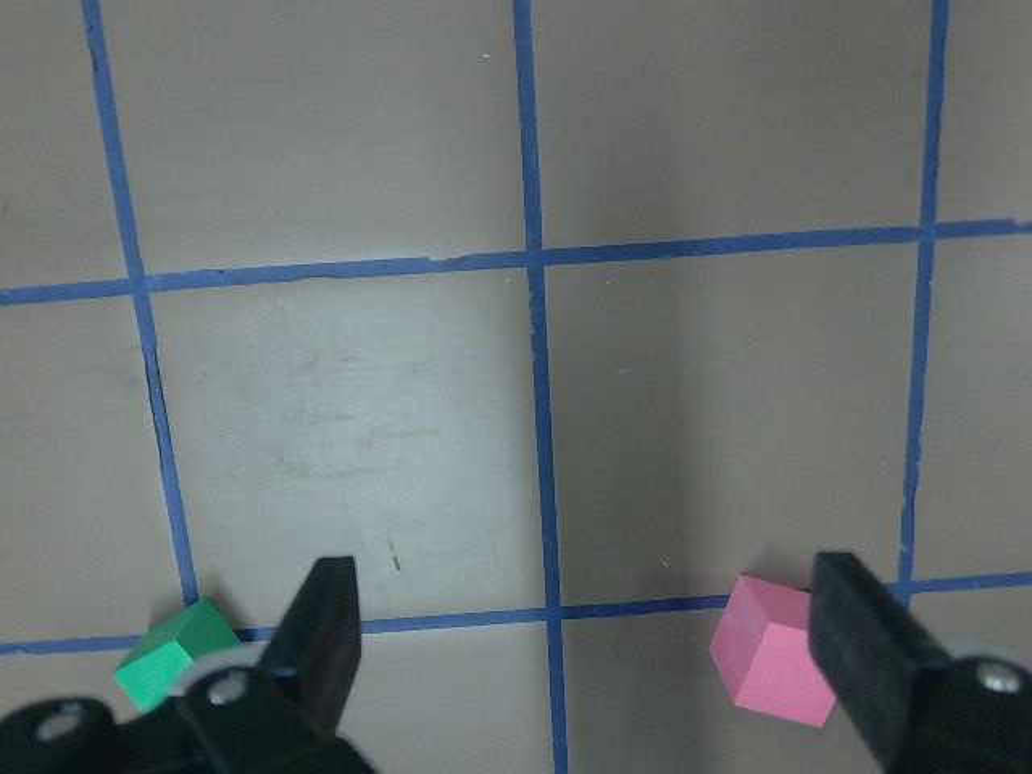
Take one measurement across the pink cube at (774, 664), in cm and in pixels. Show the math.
Actual size ≈ 8.1 cm
Endpoints: (761, 712), (796, 589)
Apparent size = √((796 − 761)² + (712 − 589)²) = 128 px
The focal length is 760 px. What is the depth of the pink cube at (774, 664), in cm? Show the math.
Depth = focal length × actual size / apparent size = 760 × 8.1 / 128 = 48.1 cm
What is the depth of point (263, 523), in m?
0.491
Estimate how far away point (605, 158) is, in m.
0.444
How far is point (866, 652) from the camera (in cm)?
12.0
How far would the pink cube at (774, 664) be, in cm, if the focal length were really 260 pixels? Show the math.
Depth = focal length × actual size / apparent size = 260 × 8.1 / 128 = 16.5 cm
